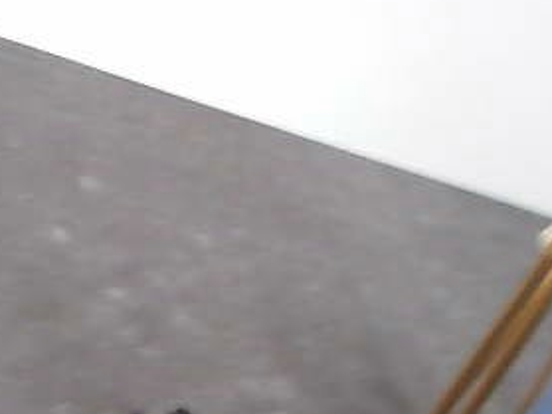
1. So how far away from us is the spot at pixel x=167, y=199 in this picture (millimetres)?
597
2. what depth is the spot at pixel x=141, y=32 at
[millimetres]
735
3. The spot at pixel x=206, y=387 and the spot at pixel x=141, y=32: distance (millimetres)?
382
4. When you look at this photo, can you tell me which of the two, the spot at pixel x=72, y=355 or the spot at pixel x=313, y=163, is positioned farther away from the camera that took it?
spot at pixel x=313, y=163
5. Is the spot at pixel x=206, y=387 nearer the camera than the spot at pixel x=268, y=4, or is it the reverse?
spot at pixel x=206, y=387
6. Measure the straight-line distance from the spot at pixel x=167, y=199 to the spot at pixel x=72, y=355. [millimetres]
197
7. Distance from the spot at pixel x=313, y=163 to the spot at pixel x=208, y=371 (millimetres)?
339
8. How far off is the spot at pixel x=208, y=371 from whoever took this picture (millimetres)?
453
